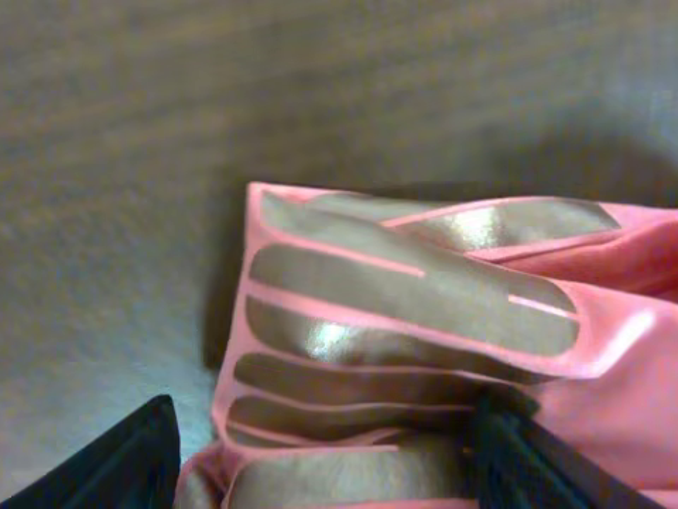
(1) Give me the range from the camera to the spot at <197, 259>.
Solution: About 10.6cm.
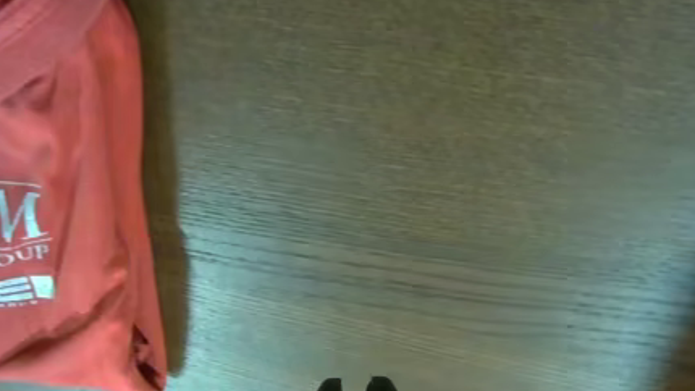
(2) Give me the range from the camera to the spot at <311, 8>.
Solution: About 20.8cm.
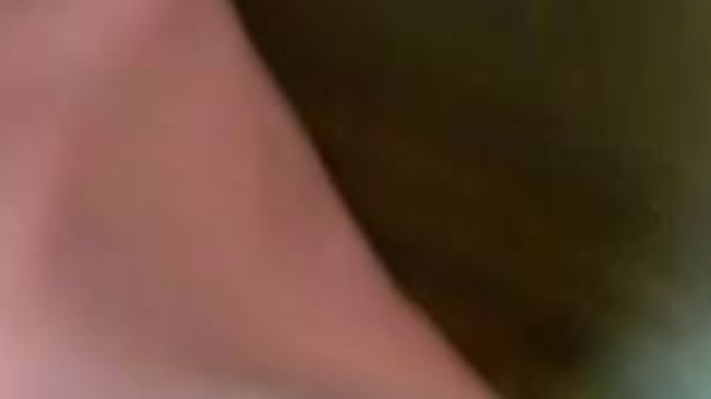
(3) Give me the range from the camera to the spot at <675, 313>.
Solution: About 9.2cm.
